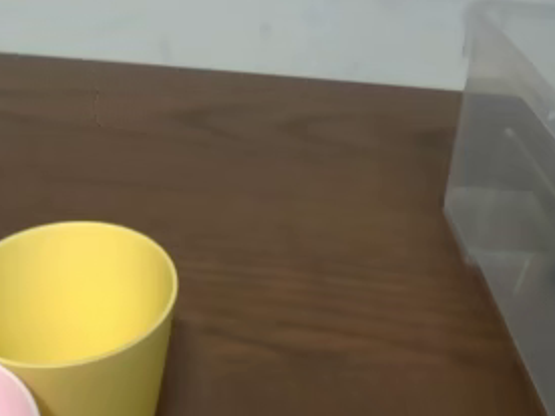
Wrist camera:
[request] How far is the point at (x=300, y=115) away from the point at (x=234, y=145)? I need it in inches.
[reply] Close to 3 inches.
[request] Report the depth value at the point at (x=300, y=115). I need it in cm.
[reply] Roughly 55 centimeters.
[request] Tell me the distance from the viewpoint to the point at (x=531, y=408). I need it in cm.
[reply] Estimated at 32 centimeters.
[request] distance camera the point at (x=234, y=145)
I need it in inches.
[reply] Around 20 inches.
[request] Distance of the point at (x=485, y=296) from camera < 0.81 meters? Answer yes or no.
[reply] yes
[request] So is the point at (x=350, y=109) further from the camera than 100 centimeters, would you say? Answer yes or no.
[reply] no
